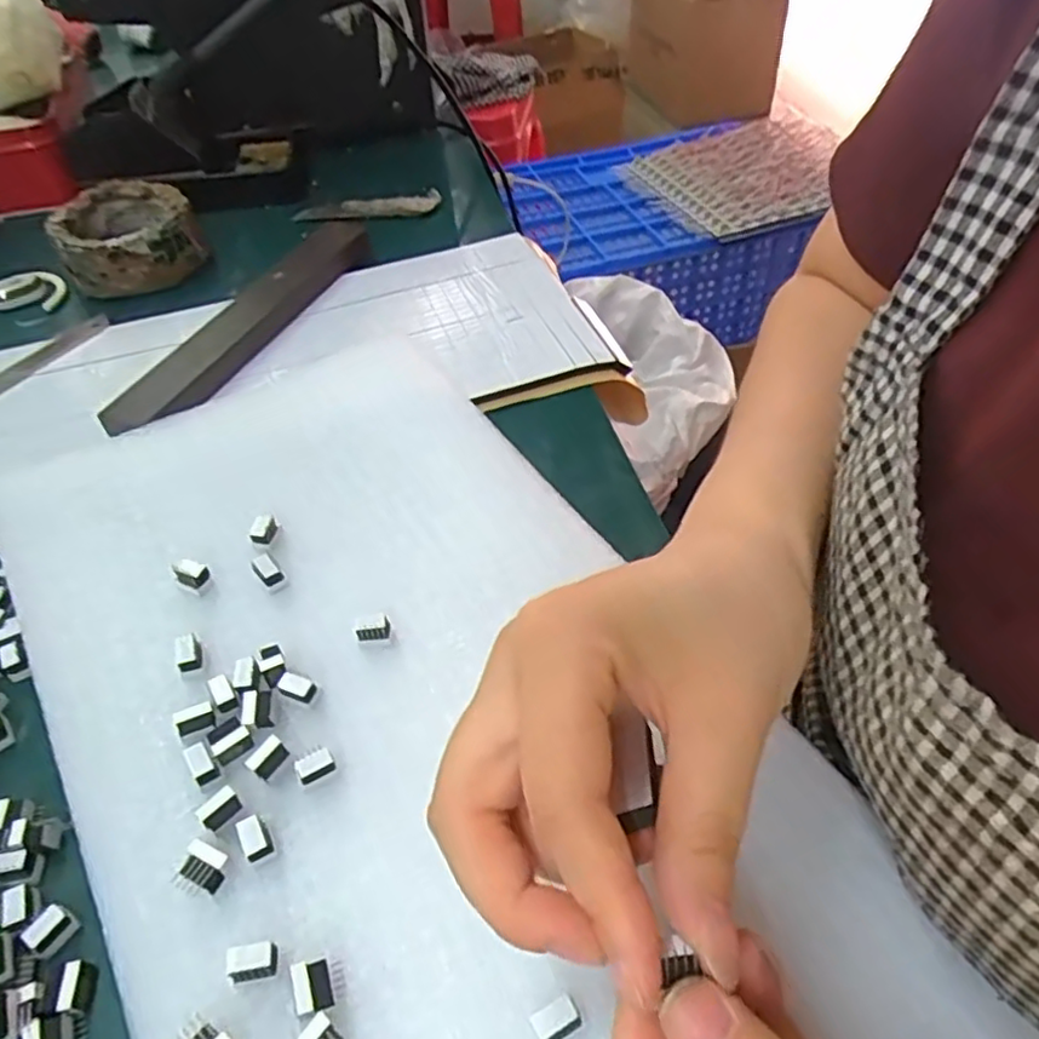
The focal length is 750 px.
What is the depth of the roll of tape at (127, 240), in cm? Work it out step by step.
Endpoints: (49, 239), (205, 240)
Physical size ≈ 10.2 cm
Size in the image = √((205 − 49)² + (240 − 239)²) = 156 px
Depth = focal length × physical size / size in the image = 750 × 10.2 / 156 = 49.0 cm
